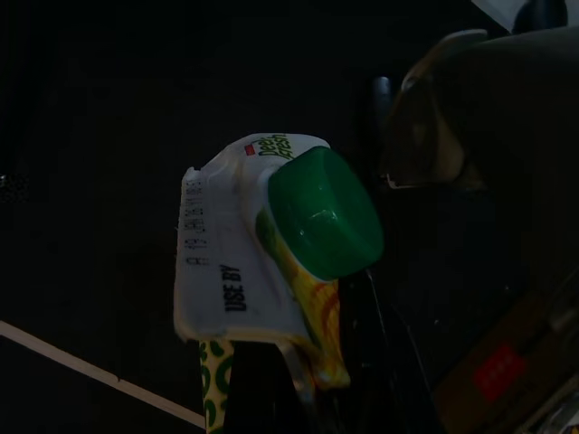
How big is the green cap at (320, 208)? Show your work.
Actual size ≈ 2.5 cm
Edge pixels: (292, 160), (358, 270)
Size in the image = √((358 − 292)² + (270 − 160)²) = 128 px
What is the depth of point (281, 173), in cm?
7.3
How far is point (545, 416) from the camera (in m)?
0.611
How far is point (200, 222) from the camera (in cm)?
7.1
